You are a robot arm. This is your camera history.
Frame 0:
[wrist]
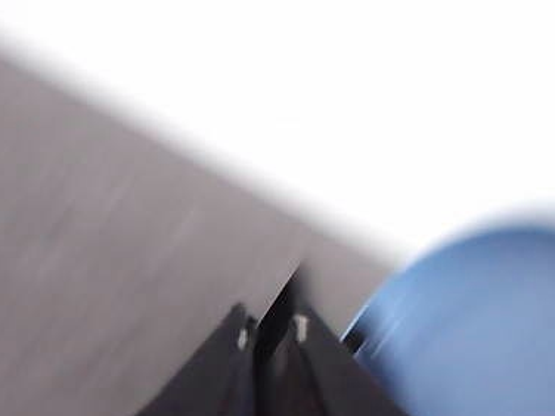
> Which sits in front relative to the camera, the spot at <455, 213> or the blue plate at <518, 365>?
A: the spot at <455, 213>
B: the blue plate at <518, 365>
B
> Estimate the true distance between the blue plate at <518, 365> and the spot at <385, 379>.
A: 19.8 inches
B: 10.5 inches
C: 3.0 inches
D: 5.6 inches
C
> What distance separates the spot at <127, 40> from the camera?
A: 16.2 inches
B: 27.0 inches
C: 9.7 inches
B
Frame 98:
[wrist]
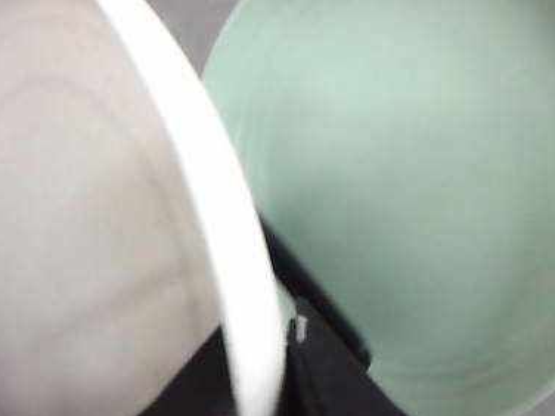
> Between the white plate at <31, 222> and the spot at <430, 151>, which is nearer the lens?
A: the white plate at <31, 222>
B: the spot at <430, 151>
A
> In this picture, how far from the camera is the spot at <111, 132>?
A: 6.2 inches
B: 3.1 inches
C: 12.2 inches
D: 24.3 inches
A
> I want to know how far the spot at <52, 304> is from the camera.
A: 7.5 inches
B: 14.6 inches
A
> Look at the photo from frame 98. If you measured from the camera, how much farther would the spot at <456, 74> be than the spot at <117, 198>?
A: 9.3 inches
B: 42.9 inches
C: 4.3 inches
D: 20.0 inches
C
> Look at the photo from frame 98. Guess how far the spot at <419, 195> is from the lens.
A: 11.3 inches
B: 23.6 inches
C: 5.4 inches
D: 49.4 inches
A
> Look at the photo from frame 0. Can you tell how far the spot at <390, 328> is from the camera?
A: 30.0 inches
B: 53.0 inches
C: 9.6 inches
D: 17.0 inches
D
